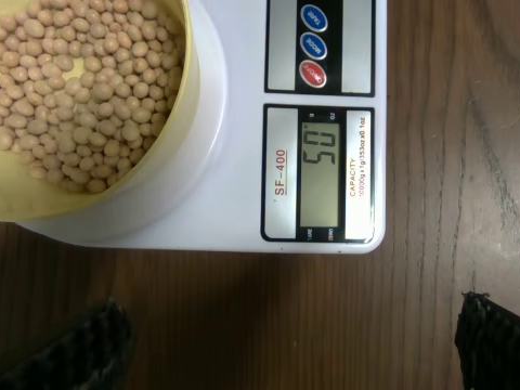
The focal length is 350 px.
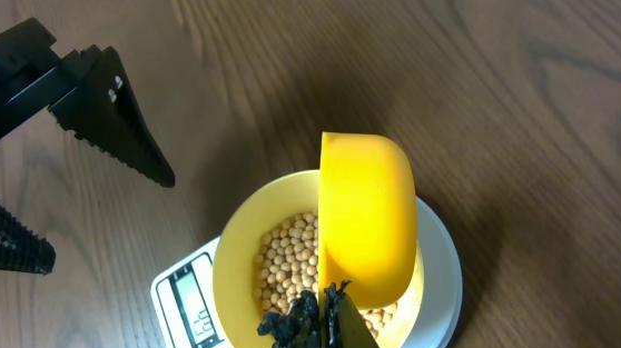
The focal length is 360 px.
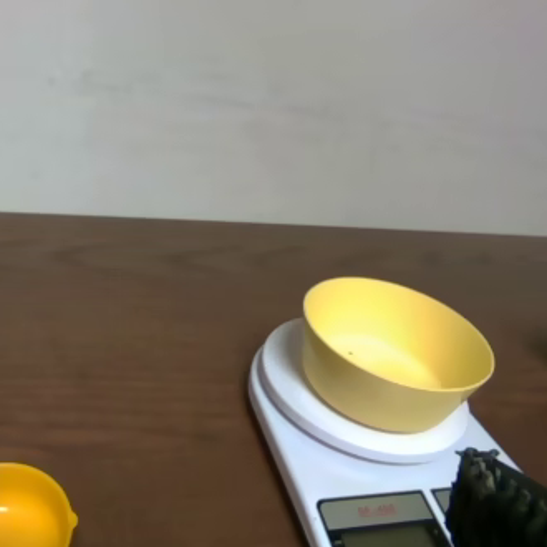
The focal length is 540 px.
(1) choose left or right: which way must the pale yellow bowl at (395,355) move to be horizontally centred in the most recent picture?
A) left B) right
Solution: A
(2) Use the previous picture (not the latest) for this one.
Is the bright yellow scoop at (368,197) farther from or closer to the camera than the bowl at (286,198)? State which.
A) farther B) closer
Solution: B
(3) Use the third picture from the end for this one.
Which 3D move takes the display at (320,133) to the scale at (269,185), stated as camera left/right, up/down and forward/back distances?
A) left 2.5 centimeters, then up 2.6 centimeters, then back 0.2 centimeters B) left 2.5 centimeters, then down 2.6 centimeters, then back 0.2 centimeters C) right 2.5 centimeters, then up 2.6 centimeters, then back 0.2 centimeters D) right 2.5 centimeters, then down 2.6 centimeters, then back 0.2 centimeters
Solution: B
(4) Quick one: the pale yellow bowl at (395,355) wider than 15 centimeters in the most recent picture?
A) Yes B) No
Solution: B
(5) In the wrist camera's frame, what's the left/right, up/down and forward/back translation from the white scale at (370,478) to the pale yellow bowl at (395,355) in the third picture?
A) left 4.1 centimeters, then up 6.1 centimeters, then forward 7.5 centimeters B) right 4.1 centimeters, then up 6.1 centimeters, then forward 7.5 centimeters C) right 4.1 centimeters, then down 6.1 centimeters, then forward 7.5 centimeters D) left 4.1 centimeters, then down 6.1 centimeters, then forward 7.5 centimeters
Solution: B
